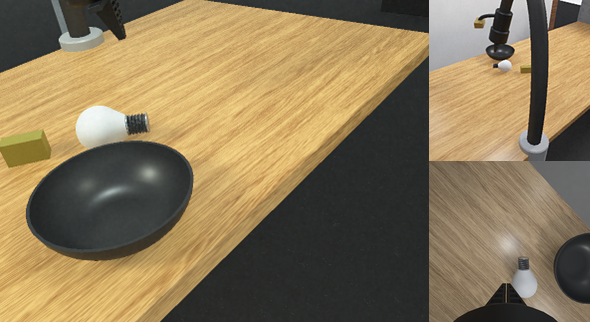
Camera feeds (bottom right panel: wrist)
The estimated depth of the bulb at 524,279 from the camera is 0.185 meters.
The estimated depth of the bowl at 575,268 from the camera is 0.238 meters.
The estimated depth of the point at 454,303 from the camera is 0.230 meters.
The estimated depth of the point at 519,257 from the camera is 0.203 meters.
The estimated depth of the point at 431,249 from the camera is 0.222 meters.
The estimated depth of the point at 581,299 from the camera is 0.205 meters.
